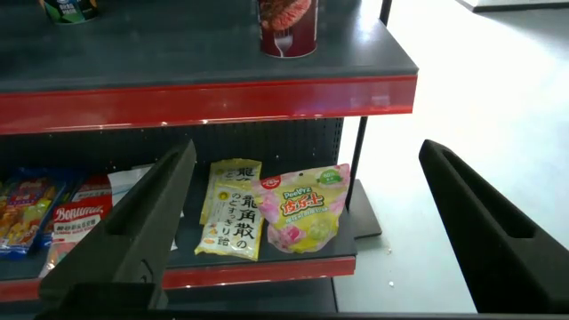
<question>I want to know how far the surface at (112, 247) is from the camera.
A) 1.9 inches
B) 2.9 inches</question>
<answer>B</answer>
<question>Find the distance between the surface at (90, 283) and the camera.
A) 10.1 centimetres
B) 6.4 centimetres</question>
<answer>B</answer>
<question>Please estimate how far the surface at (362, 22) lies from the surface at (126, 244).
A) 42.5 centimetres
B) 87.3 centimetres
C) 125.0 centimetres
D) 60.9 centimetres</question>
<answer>A</answer>
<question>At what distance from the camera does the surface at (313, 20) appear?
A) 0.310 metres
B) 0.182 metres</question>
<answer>A</answer>
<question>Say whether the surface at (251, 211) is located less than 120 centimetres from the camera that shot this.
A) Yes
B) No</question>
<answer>A</answer>
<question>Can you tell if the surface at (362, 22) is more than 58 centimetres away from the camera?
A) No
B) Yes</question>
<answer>A</answer>
